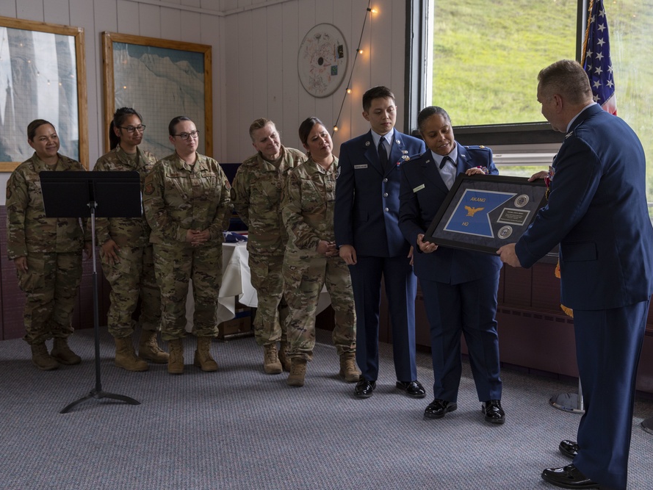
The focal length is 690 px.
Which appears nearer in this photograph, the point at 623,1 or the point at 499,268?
the point at 499,268

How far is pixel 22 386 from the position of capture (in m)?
4.20

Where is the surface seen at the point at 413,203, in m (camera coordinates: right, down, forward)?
(0.45, -0.21, 3.51)

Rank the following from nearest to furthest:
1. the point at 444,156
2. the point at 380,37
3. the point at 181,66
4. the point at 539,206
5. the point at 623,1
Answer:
the point at 539,206, the point at 444,156, the point at 623,1, the point at 380,37, the point at 181,66

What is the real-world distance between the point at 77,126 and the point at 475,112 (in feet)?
10.4

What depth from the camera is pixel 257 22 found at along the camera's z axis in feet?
20.4

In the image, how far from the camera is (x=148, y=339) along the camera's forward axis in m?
4.72

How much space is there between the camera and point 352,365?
4.26 metres

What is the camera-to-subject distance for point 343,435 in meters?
3.36

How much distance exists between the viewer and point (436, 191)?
11.2ft

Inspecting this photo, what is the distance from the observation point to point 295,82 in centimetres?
593

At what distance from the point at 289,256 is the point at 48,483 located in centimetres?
180

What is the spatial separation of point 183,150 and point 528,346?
2.50 meters

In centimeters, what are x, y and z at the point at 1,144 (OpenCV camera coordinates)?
(-248, -77, 526)

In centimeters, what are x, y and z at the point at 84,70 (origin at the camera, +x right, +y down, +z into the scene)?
(-197, -142, 562)

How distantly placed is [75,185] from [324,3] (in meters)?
2.86

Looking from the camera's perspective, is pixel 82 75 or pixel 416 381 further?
pixel 82 75

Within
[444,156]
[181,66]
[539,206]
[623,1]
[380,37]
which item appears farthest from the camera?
[181,66]

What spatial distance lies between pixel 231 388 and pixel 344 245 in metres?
1.13

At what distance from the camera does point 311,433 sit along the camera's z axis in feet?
11.1

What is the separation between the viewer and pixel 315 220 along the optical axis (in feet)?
13.3

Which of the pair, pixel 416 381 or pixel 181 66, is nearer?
pixel 416 381

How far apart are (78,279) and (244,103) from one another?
2.48 metres
